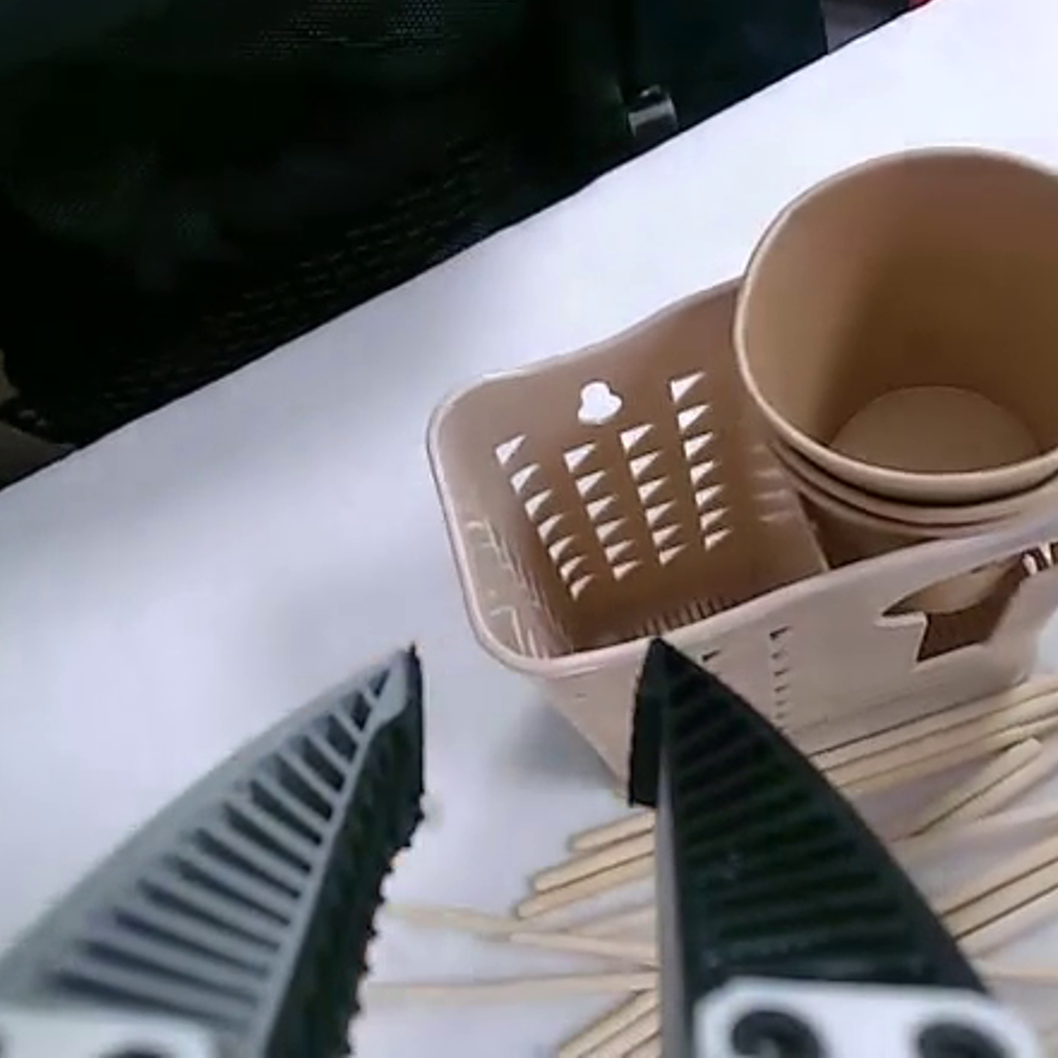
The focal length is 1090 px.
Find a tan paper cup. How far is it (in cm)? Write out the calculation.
Pixel: (965, 279)
Endpoints: (945, 149), (945, 502)
Size in the image = 502 - 149 = 353 px
Real size ≈ 6.8 cm
Distance = focal length · real size / size in the image = 1090 · 6.8 / 353 = 21.0 cm
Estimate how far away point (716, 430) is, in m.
0.29
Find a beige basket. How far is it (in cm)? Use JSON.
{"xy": [608, 531], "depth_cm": 32.0}
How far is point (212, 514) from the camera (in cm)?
42.8
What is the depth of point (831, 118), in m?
0.41
